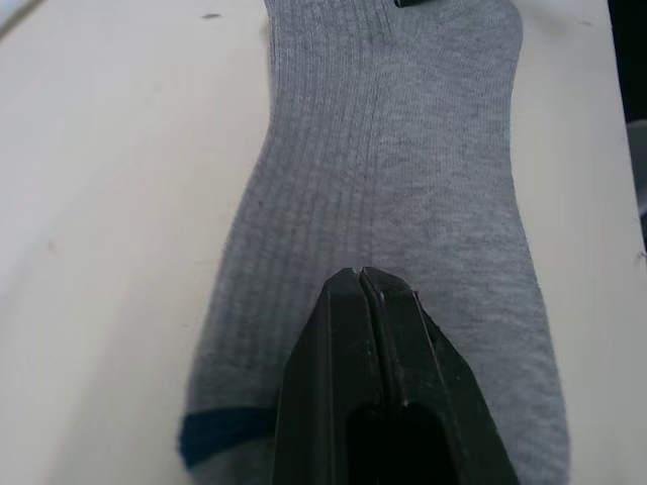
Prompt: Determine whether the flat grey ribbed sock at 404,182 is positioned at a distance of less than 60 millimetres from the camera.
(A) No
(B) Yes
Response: (A) No

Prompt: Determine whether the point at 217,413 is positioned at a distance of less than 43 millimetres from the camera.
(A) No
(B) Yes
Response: (A) No

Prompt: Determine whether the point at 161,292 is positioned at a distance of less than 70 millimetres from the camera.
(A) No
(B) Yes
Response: (A) No

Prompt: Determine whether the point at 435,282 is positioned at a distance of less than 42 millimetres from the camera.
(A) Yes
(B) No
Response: (B) No

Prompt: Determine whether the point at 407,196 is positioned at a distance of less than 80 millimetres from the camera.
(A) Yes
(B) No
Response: (B) No

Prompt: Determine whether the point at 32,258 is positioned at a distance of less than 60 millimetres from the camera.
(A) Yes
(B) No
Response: (B) No

